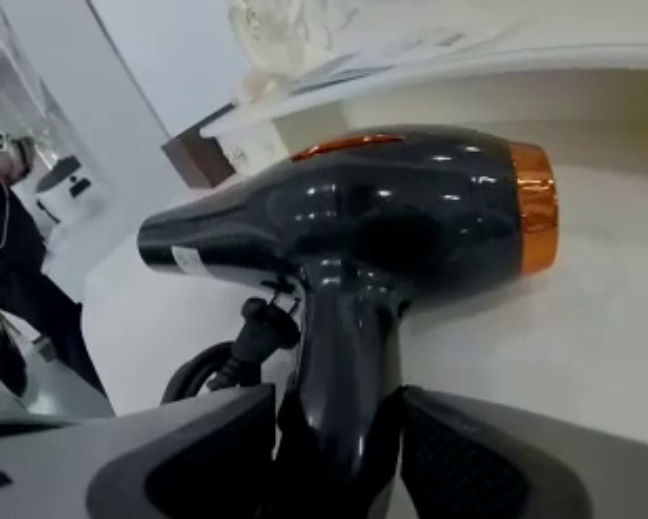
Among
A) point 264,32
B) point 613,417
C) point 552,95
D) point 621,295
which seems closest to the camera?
point 613,417

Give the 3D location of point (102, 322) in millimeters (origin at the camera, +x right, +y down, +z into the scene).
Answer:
(-247, 73, 316)

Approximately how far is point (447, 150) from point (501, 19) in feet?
0.617

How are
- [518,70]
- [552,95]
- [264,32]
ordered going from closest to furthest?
[518,70] → [552,95] → [264,32]

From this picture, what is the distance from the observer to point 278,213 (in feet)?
0.414

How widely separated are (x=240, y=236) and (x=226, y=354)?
0.058 meters

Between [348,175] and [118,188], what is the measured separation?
43.37 inches

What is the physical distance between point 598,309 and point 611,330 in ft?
0.039

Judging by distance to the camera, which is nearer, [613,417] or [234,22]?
[613,417]

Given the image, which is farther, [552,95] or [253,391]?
[552,95]

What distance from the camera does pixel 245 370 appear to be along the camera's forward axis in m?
0.142

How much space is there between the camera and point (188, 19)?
0.480 m

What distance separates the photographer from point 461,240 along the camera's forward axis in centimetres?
11.1

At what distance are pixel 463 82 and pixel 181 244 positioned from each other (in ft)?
0.919

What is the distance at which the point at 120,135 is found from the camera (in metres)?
0.897

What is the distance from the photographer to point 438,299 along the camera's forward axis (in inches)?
4.96

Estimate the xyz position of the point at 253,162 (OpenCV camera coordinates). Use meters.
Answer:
(-0.094, -0.128, 0.405)

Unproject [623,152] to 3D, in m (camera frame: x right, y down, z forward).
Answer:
(0.212, -0.073, 0.164)

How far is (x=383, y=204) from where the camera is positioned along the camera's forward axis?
11.3 cm

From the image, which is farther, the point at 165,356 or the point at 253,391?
the point at 165,356

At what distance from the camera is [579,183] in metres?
0.166

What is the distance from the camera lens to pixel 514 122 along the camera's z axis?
0.250 metres

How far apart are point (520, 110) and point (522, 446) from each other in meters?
0.288
